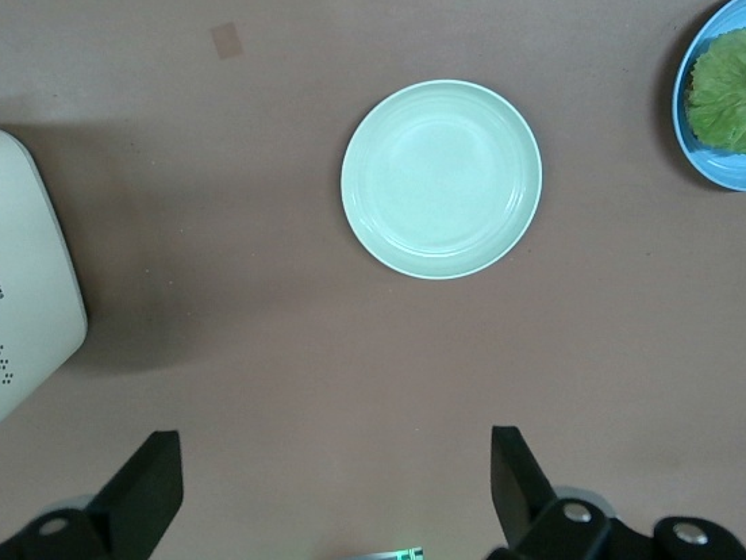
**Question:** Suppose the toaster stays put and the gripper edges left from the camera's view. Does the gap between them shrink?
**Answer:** yes

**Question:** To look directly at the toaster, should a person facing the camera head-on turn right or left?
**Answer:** right

